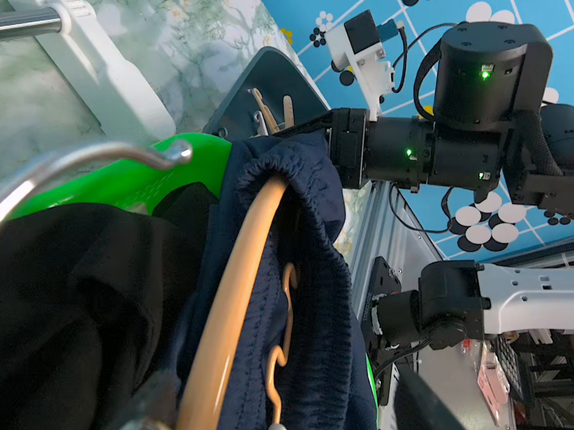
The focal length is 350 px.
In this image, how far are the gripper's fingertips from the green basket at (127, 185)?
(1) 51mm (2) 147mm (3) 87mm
2
